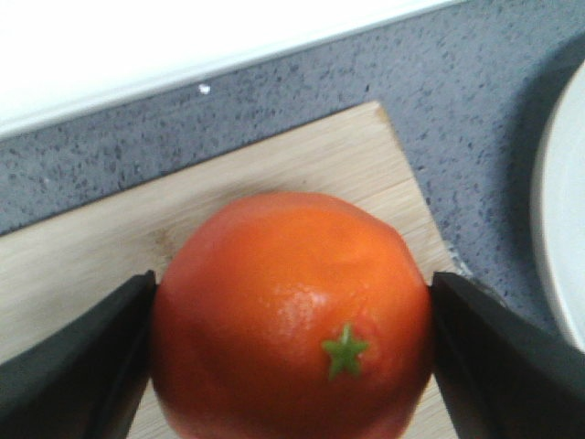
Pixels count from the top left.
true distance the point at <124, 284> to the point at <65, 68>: 10.4 centimeters
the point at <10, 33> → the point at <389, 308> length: 16.8 centimeters
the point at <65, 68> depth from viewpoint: 16.8 centimeters
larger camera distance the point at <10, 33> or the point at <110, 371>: the point at <10, 33>
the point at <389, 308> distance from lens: 9.2 centimeters
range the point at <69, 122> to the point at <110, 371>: 11.1 centimeters
